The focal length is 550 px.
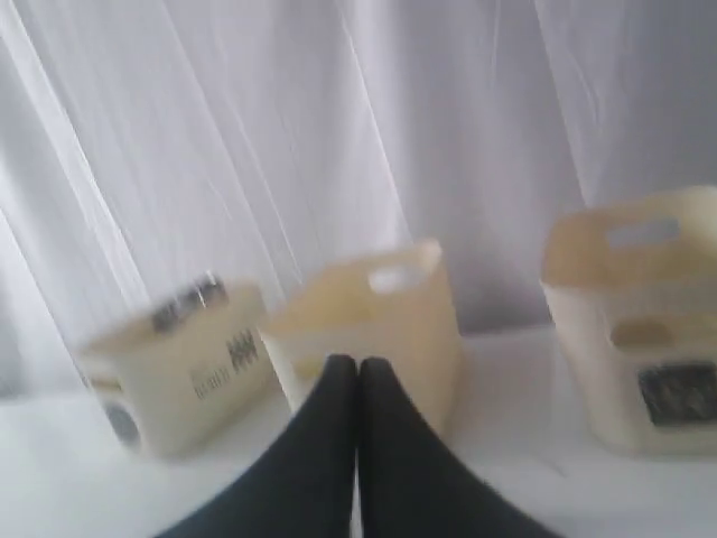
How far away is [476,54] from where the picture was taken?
0.73m

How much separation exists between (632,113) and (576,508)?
0.49 meters

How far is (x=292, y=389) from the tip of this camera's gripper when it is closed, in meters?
0.46

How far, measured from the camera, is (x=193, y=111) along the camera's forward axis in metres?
0.89

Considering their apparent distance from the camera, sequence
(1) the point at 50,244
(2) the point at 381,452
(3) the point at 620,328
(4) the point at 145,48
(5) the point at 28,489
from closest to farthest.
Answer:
1. (2) the point at 381,452
2. (3) the point at 620,328
3. (5) the point at 28,489
4. (4) the point at 145,48
5. (1) the point at 50,244

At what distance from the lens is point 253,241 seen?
951 millimetres

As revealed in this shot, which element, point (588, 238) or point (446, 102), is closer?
point (588, 238)

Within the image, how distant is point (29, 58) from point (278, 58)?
0.48m

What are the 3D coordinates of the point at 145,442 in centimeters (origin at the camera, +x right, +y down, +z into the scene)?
(-26.2, 24.2, 68.8)

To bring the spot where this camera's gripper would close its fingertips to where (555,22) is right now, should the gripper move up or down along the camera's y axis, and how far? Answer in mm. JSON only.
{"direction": "up", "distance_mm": 307}

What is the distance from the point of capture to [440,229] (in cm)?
83.3

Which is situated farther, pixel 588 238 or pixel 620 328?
pixel 588 238

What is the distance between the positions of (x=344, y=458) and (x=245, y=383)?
0.73 meters

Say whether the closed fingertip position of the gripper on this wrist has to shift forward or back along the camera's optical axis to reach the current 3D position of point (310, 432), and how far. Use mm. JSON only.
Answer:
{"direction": "back", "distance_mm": 36}

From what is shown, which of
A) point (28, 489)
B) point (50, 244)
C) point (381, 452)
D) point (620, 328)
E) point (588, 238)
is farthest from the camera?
point (50, 244)

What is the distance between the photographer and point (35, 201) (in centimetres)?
107.3

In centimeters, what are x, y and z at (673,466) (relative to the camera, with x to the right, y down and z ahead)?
(24.7, 17.2, 43.5)

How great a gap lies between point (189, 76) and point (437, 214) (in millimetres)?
443

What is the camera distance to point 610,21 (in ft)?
2.20

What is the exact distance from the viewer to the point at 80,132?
3.231ft

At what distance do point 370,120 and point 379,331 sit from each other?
1.287 ft

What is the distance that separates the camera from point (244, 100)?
858 mm

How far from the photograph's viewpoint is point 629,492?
1.387ft

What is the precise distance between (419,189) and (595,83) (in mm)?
269

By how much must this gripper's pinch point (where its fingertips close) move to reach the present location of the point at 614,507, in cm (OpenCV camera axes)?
(19.1, 16.2, 29.3)

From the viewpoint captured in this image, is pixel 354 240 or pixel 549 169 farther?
pixel 354 240

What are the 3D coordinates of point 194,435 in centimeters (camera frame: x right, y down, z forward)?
(-20.6, 23.9, 70.2)
